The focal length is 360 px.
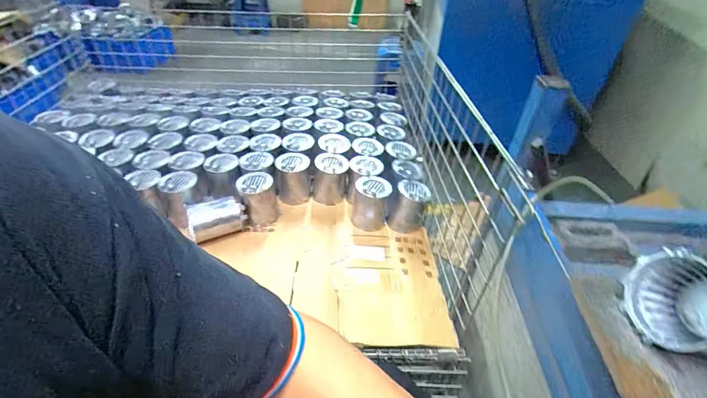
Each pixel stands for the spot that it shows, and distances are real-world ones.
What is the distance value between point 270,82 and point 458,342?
1.093 meters

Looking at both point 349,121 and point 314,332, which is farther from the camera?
point 349,121

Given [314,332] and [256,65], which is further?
[256,65]

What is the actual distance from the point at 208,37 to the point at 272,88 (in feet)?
1.024

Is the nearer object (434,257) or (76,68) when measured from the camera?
(434,257)

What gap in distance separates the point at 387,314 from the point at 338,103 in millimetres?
749

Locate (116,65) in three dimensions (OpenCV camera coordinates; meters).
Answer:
(-0.857, -0.482, 1.304)

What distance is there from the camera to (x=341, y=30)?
127.0 centimetres

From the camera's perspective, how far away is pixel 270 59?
1318 millimetres

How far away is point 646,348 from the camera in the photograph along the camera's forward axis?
36.4cm

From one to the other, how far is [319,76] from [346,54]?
12.9 centimetres

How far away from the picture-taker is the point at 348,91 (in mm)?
1366

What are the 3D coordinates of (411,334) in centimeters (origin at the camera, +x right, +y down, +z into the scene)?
(11.5, 26.8, 71.6)

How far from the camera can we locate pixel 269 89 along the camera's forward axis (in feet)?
4.391

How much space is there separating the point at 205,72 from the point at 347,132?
0.629 metres

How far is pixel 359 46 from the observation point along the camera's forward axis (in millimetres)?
1308

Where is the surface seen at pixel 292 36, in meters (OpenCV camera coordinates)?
(-0.217, -0.579, 1.287)

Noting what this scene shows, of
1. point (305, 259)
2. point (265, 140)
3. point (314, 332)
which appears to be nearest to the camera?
point (314, 332)

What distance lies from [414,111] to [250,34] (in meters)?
0.660

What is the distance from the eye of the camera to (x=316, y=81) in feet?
4.491

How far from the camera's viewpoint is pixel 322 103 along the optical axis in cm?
121.5

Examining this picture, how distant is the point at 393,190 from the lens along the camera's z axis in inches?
34.90

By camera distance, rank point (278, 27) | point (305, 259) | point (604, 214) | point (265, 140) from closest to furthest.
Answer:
point (604, 214), point (305, 259), point (265, 140), point (278, 27)
